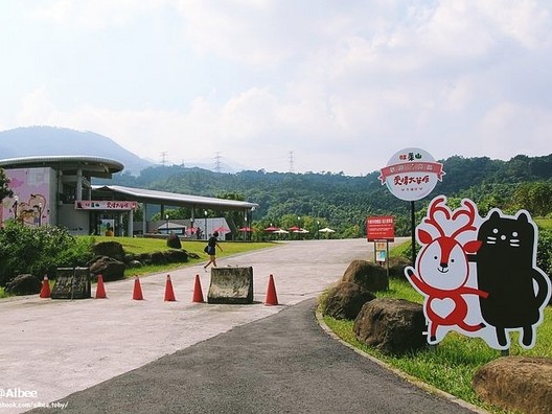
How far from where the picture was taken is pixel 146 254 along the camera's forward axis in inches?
1058

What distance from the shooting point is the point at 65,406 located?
533cm

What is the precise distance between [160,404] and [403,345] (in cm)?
361

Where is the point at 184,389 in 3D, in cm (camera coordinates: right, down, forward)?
(-102, 203, 594)

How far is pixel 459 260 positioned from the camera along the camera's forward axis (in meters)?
7.16

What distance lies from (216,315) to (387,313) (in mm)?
5070

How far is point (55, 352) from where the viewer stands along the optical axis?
7.93 meters

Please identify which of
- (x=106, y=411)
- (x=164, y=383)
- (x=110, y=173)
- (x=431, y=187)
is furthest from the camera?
(x=110, y=173)

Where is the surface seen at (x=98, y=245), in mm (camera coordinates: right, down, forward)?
(-8148, 1756, 24487)

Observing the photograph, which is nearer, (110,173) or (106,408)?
(106,408)

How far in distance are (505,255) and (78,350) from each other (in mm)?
6235

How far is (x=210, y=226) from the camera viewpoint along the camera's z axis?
260ft

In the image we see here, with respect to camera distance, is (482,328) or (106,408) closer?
(106,408)

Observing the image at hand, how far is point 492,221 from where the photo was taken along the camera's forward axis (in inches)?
275

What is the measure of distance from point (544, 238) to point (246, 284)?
838 cm

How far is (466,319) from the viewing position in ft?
23.0

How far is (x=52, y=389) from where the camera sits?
5.96 meters

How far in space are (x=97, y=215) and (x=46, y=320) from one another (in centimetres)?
5722

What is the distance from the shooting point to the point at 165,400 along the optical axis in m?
5.52

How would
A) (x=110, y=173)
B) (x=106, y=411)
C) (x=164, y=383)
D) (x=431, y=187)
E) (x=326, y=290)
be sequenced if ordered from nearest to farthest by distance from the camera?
(x=106, y=411) < (x=164, y=383) < (x=431, y=187) < (x=326, y=290) < (x=110, y=173)

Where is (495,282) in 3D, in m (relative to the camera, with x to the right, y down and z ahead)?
(2.79, 0.97, 6.90)

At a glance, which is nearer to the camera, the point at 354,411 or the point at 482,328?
the point at 354,411

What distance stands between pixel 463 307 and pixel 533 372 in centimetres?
201
